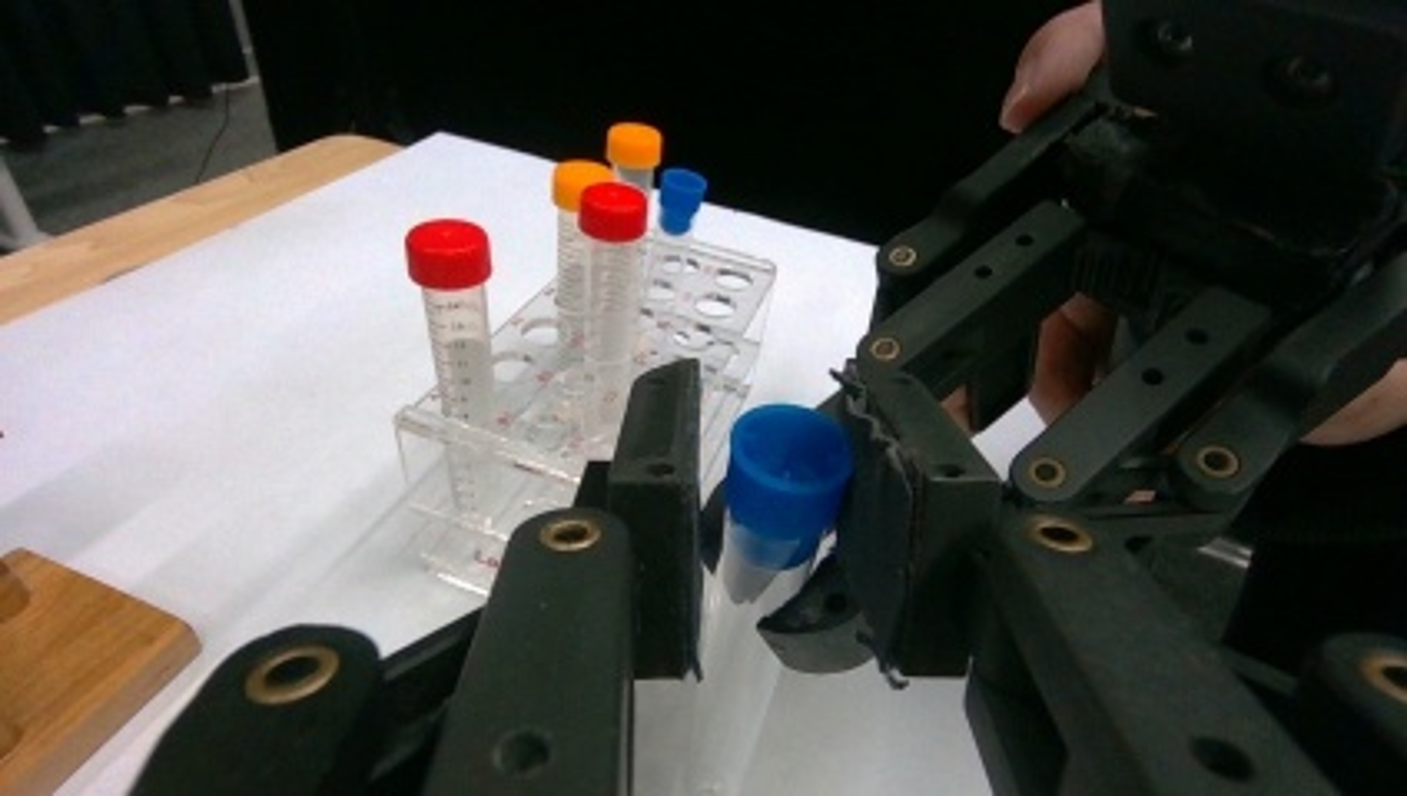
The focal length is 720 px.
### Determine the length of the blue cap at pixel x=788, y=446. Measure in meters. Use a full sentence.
At its longest, the blue cap at pixel x=788, y=446 measures roughly 0.022 meters.

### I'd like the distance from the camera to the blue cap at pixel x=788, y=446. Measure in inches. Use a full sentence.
The depth of the blue cap at pixel x=788, y=446 is 3.8 inches.

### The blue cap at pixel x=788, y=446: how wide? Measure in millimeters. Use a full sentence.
The blue cap at pixel x=788, y=446 has a width of 15 millimeters.

